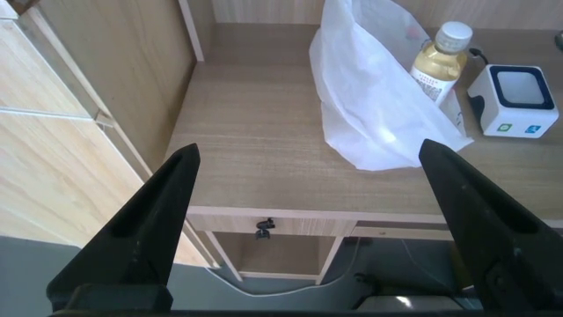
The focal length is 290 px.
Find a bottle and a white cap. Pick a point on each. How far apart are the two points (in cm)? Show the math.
Bottle: at (441, 61), depth ≈ 39.2 cm
White cap: at (454, 34), depth ≈ 36.6 cm
Offset across the image ≈ 2.5 cm
Depth offset = 39.2 - 36.6 = 2.6 cm
Total distance = √(offset across the image² + depth offset²) = √(2.5² + 2.6²) = 3.6 cm
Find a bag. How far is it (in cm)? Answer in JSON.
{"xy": [382, 115], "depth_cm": 41.8}
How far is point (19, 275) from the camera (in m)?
1.115
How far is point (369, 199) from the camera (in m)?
0.435
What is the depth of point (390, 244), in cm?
113.9
